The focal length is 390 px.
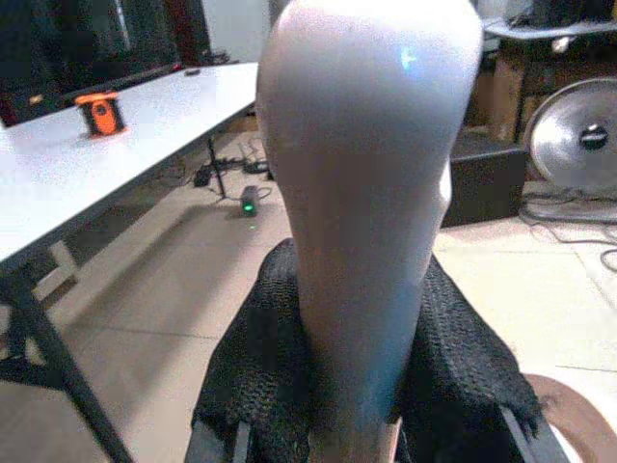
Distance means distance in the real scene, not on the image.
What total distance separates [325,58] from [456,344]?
4.8 centimetres

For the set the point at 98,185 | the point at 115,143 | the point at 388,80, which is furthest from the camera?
the point at 115,143

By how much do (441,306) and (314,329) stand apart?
0.90 inches

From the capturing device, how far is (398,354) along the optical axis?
6.2 centimetres

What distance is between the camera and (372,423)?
0.229 ft

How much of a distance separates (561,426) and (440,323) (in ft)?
1.729

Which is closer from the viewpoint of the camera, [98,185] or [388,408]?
[388,408]

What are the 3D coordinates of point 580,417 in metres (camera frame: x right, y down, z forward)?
(0.305, 0.211, 0.447)

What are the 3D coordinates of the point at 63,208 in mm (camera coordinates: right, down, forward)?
(-328, -30, 515)

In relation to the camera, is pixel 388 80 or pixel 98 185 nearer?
pixel 388 80

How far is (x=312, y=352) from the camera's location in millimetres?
63

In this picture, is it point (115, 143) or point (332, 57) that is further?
point (115, 143)

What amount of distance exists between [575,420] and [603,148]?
4.285ft

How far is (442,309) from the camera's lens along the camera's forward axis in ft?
0.220

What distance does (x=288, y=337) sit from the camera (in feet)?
0.209

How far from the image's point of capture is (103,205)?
539mm

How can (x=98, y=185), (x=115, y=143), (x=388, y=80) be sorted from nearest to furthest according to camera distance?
(x=388, y=80)
(x=98, y=185)
(x=115, y=143)

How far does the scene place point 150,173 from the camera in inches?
24.69

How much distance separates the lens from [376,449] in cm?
7.5

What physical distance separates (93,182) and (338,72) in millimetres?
627

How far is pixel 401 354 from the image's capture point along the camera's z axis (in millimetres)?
63

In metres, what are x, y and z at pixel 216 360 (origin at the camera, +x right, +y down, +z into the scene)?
(-0.016, 0.021, 0.065)

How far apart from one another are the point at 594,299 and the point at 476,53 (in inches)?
52.06
